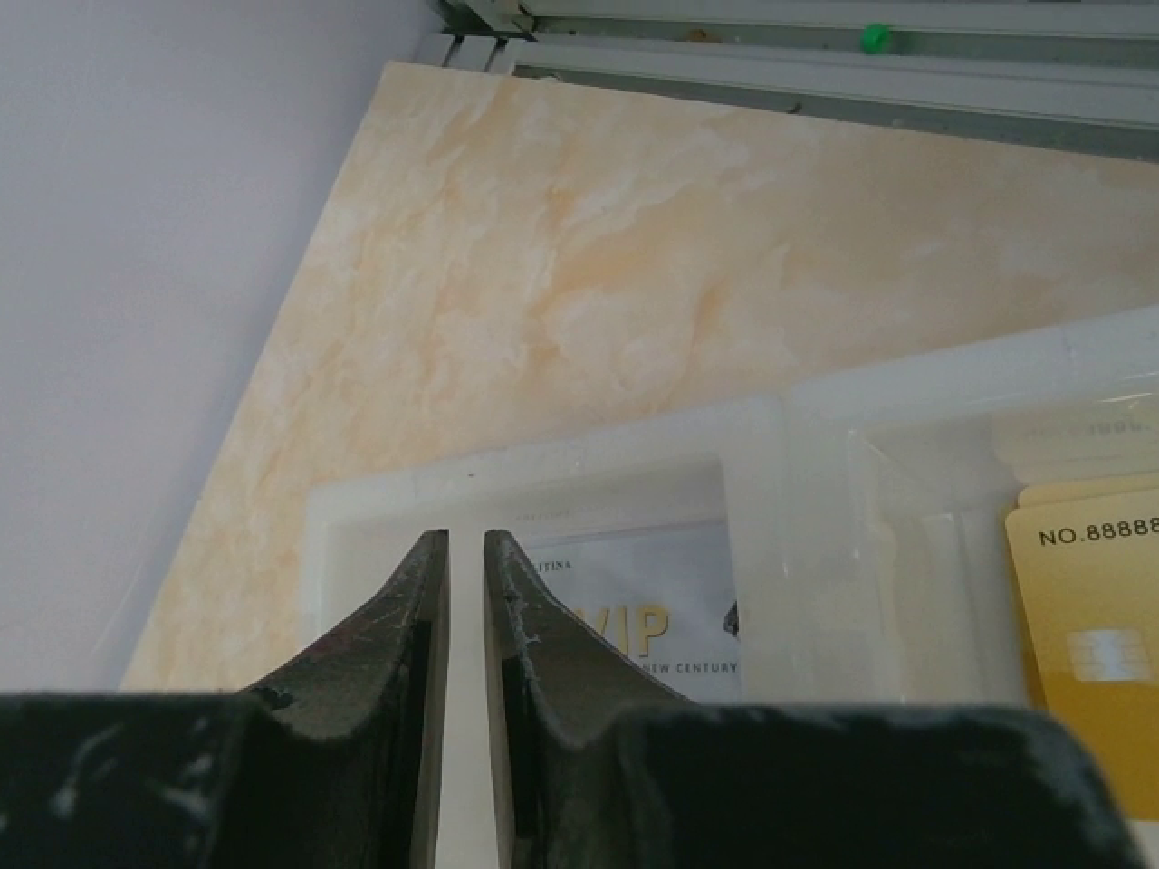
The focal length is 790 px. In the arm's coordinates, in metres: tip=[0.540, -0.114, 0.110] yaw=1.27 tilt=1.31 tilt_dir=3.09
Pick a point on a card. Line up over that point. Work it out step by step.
Card: pixel (1134, 560)
Where the gripper would land: (635, 585)
Error right in the picture ≈ 0.096 m
Error up in the picture ≈ -0.006 m, ignoring height (the point only appears above the landing spot because of the viewpoint)
Picture right, in the arm's axes = (cos(yaw), sin(yaw)) = (cos(1.27), sin(1.27)) = (0.296, 0.955)
Picture up, in the arm's axes = (-sin(yaw), cos(yaw)) = (-0.955, 0.296)
Move = error right × picture right + error up × picture up = 0.096 × (0.296, 0.955) + (-0.006) × (-0.955, 0.296) = (0.034, 0.090) m
Goal = tip + move = (0.540, -0.114) + (0.034, 0.090) = (0.574, -0.024) m
Distance to move = √(0.034² + 0.090²) = 0.096 m
Lined up before the move (within 0.02 m)? 0.096 ≥ 0.02, so no
